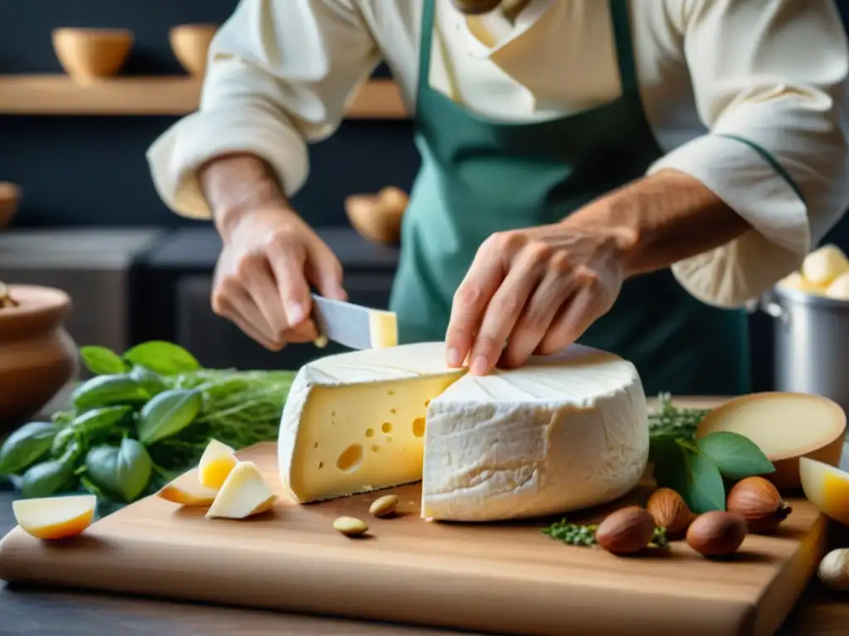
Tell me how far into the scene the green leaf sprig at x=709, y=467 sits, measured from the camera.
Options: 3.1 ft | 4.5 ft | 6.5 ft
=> 4.5 ft
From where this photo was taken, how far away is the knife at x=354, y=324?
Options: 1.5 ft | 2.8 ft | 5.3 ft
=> 5.3 ft
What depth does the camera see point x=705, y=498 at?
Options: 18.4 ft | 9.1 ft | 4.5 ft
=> 4.5 ft
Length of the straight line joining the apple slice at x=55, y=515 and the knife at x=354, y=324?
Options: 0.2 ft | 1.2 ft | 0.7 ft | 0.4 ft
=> 1.2 ft
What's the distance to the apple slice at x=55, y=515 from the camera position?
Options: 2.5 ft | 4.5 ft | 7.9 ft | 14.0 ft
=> 4.5 ft
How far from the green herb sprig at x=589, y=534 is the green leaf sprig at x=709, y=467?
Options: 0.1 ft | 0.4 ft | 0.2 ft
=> 0.4 ft
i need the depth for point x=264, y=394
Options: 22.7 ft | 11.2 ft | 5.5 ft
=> 5.5 ft
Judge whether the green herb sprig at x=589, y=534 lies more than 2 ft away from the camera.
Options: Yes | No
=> Yes
